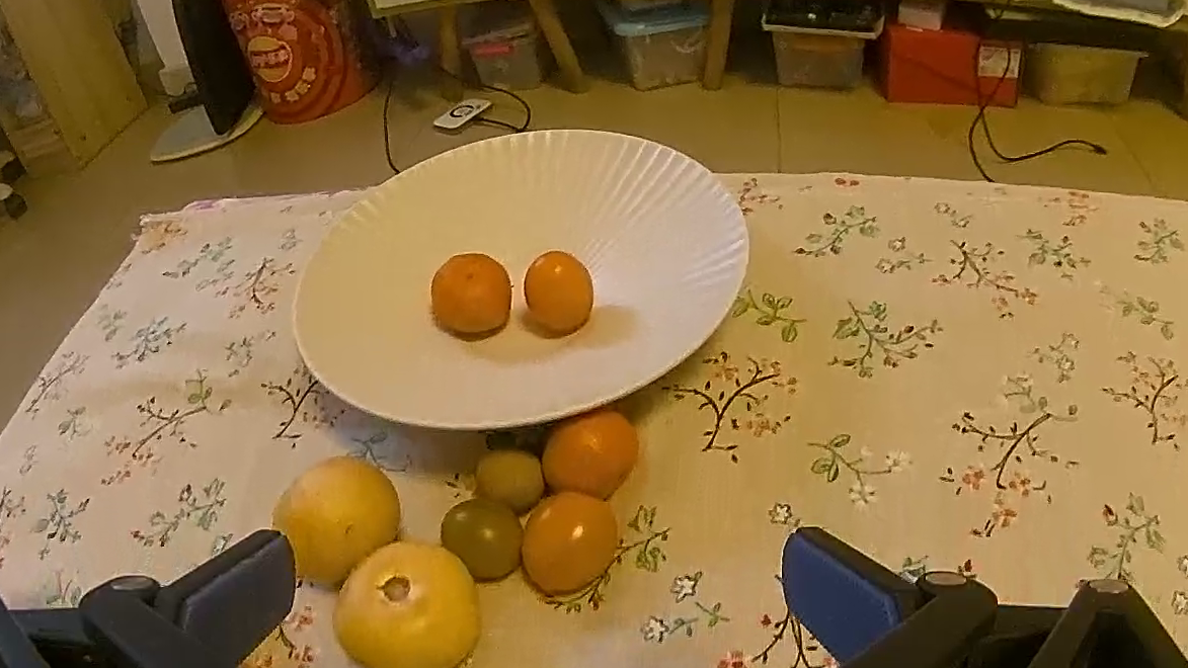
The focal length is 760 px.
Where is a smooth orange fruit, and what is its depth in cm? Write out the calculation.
Pixel: (469, 287)
Edge pixels: (470, 253), (470, 334)
Size in pixels = 334 - 253 = 81 px
Physical size ≈ 3.8 cm
Depth = focal length × physical size / size in pixels = 760 × 3.8 / 81 = 35.7 cm
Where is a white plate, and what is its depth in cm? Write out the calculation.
Pixel: (659, 237)
Edge pixels: (297, 341), (742, 218)
Size in pixels = √((742 - 297)² + (341 - 218)²) = 462 px
Physical size ≈ 20.8 cm
Depth = focal length × physical size / size in pixels = 760 × 20.8 / 462 = 34.2 cm
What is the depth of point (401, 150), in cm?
118.9
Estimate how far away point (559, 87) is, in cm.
122.9
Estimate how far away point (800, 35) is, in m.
1.032
